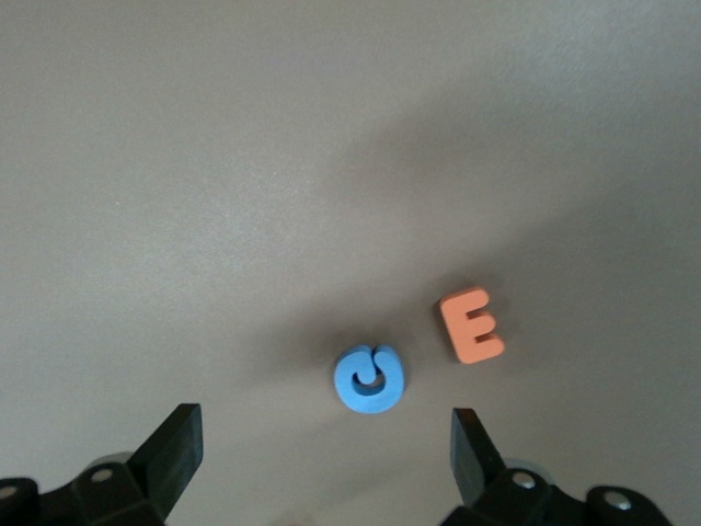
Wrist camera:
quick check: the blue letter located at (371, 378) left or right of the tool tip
Right for the blue letter located at (371, 378).
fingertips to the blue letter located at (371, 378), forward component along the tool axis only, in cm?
I'd say 3.3 cm.
